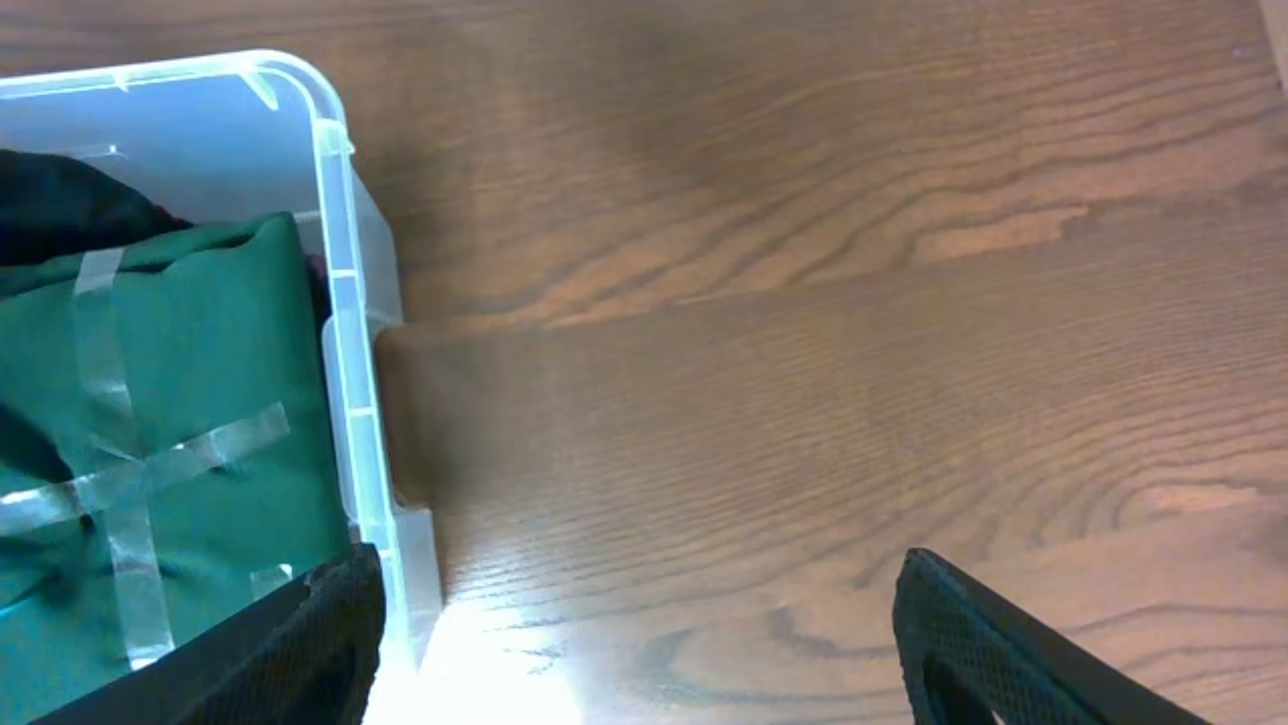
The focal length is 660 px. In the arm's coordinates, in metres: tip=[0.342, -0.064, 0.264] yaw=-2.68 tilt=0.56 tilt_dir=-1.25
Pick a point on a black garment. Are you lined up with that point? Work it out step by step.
Black garment: at (73, 212)
Spot straight below the gripper: (597, 484)
Offset right in the picture ≈ -0.223 m
Offset up in the picture ≈ 0.118 m
Picture right, in the arm's axes = (cos(yaw), sin(yaw)) = (cos(-2.68), sin(-2.68)) = (-0.895, -0.445)
Picture up, in the arm's axes = (-sin(yaw), cos(yaw)) = (0.445, -0.895)
Move = offset right · picture right + offset up · picture up = -0.223 · (-0.895, -0.445) + 0.118 · (0.445, -0.895) = (0.252, -0.006) m
New position = tip + move = (0.342, -0.064) + (0.252, -0.006) = (0.594, -0.070) m
Distance to move = √(0.252² + (-0.006)²) = 0.252 m
Lined up (within 0.02 m)? 0.252 ≥ 0.02, so no
